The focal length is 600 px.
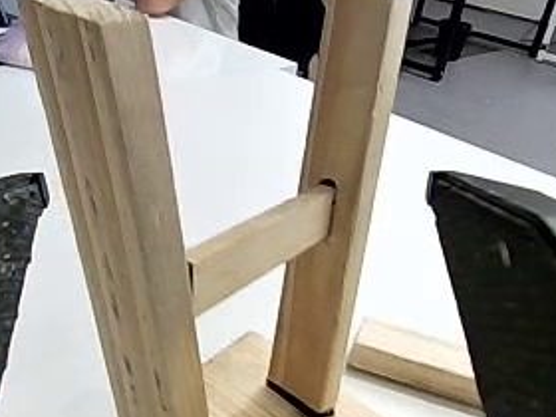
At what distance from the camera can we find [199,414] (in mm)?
214

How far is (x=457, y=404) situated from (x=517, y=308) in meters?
0.33

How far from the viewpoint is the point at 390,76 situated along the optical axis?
9.68 inches

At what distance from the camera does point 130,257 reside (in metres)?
0.17

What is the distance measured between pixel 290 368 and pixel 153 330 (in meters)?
0.14

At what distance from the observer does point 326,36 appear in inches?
9.67

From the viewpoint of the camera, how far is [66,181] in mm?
171

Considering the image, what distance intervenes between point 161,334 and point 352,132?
11.9 centimetres

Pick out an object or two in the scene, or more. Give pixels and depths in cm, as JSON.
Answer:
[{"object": "upright legs", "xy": [141, 269], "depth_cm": 17.2}]

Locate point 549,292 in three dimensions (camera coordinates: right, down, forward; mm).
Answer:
(29, 9, 70)

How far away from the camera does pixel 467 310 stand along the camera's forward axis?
0.09 m

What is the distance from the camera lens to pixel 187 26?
1032 mm

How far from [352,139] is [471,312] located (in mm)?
173

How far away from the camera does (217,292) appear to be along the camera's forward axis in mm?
217

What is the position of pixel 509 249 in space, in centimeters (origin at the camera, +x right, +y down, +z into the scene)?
(2.8, 0.5, 7.7)
